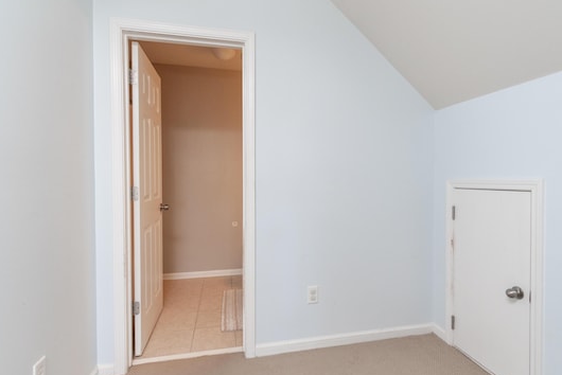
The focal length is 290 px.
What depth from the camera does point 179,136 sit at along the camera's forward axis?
135 inches

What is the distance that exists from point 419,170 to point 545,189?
806mm

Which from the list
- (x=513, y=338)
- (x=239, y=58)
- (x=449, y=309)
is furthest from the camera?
(x=239, y=58)

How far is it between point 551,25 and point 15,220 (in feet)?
7.45

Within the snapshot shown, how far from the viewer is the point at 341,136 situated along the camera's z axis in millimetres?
1968

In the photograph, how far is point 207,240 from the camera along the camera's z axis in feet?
11.6

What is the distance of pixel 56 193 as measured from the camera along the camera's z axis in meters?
1.34

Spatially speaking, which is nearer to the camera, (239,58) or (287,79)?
(287,79)

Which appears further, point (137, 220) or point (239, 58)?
point (239, 58)

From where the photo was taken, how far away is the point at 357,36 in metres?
1.98

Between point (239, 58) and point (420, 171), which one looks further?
point (239, 58)

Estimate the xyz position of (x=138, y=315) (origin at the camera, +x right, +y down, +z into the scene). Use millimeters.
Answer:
(-918, 826, 1898)

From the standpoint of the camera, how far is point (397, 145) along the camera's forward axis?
2.06 meters

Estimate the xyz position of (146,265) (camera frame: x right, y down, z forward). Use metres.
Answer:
(-0.94, 0.55, 2.07)

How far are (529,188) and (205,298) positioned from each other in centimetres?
272

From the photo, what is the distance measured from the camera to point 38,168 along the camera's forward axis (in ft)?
3.99

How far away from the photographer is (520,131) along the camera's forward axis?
57.4 inches

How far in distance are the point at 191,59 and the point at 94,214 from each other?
2.16 m

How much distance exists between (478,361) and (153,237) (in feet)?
7.76

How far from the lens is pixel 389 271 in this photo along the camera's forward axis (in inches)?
81.4

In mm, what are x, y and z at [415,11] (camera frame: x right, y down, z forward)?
(760, -998, 1574)

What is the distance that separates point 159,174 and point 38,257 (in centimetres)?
132

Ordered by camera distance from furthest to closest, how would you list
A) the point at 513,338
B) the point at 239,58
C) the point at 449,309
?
the point at 239,58
the point at 449,309
the point at 513,338
